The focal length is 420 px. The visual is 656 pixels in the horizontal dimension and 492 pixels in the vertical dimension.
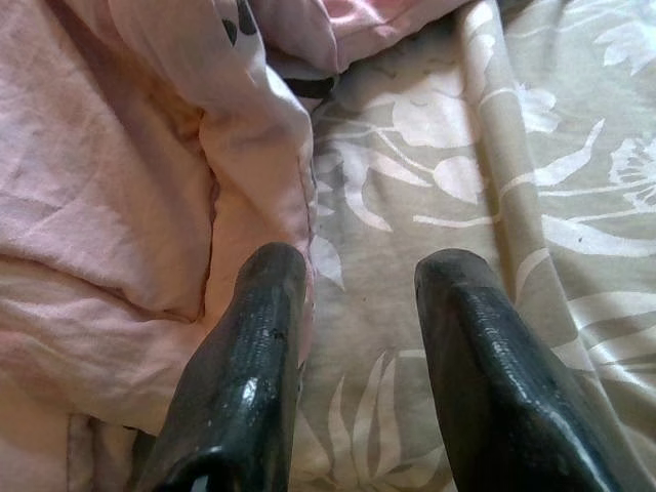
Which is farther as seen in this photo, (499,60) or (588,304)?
(499,60)

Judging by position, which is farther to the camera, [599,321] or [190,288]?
[599,321]

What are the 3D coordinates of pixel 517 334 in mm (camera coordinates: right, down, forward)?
(29, 14, 64)

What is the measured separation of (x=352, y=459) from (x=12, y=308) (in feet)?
0.522

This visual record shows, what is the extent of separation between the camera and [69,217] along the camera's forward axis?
151 millimetres

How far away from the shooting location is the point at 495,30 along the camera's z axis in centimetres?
24.7

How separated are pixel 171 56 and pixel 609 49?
0.910 feet

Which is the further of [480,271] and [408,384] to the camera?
[408,384]

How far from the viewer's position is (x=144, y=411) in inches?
6.32

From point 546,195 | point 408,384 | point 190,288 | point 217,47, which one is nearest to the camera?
point 217,47

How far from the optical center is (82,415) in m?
0.161

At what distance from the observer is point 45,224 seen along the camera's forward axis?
14.6 cm

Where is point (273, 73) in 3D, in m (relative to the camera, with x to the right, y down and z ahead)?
(-0.021, -0.065, 0.154)

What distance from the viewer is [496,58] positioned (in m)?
0.236

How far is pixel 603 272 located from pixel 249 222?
178 mm

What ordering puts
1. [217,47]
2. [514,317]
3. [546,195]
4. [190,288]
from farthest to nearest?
[546,195]
[190,288]
[217,47]
[514,317]

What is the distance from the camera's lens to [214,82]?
14.5 cm

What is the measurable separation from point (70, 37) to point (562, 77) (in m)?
0.273

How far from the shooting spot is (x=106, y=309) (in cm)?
15.2

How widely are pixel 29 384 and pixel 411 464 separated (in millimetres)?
169

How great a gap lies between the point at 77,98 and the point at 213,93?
2.16 inches

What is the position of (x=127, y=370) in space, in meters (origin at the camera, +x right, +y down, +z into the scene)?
(-0.076, 0.047, 0.154)

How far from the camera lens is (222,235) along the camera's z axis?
6.94 inches
